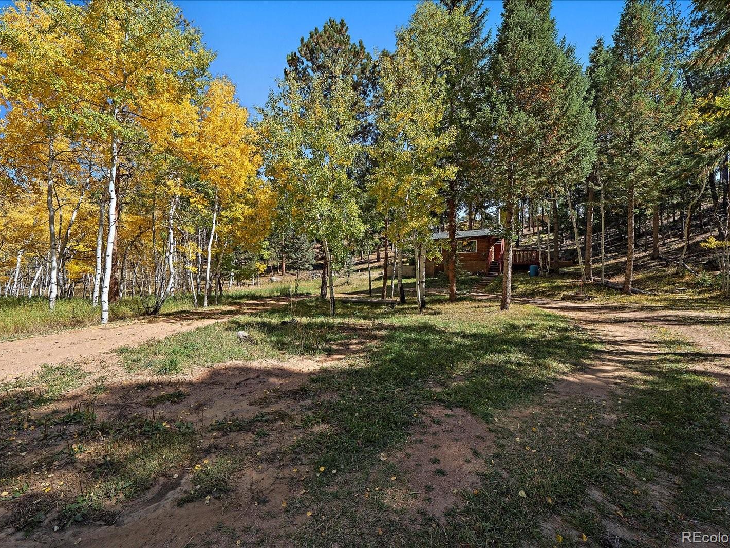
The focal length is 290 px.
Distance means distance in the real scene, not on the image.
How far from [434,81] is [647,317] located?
47.6ft

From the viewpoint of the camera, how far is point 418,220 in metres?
13.1

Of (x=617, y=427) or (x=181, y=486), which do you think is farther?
(x=617, y=427)

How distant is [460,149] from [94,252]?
80.5ft

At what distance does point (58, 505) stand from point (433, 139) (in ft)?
46.0

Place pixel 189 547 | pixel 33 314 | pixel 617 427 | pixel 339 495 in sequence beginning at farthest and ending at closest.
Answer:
pixel 33 314, pixel 617 427, pixel 339 495, pixel 189 547

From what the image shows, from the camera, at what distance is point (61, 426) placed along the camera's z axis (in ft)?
13.4

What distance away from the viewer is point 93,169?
1430 cm

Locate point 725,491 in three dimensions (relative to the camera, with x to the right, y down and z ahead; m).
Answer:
(4.05, 2.45, 3.47)

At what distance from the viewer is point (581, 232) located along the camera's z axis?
106 ft

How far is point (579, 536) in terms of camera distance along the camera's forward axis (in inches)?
111

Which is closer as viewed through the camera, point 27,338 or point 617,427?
point 617,427

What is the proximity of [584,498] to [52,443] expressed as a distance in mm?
6517

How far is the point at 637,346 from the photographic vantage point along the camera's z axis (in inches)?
358

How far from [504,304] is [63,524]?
50.3ft

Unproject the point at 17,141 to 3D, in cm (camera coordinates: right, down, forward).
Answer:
(-1417, -539, 1136)

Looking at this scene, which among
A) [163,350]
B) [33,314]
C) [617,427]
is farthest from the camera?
[33,314]

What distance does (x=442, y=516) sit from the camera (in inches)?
115

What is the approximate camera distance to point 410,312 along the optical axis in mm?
14358

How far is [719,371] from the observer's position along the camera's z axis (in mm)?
7069

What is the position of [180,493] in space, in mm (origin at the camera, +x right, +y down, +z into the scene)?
(-1987, 2349, 3057)

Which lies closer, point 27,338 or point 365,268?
point 27,338

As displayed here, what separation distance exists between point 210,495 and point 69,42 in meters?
16.1
